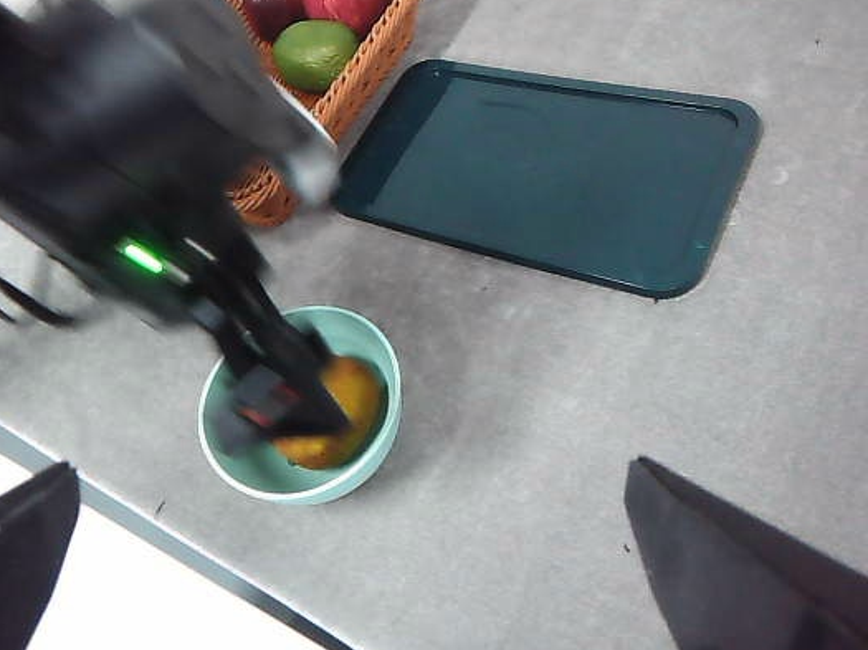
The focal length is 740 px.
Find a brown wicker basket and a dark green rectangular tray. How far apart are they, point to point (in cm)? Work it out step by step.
Brown wicker basket: at (356, 73), depth ≈ 54.9 cm
Dark green rectangular tray: at (554, 174), depth ≈ 51.6 cm
Difference across the image ≈ 15.9 cm
Depth difference = 54.9 - 51.6 = 3.3 cm
Total distance = sqrt(difference across the image^2 + depth difference^2) = sqrt(15.9^2 + 3.3^2) = 16.2 cm
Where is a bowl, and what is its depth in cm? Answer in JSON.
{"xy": [273, 475], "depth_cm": 42.9}
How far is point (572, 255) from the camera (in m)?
0.47
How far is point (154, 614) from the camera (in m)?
0.43
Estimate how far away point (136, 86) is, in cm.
24.4
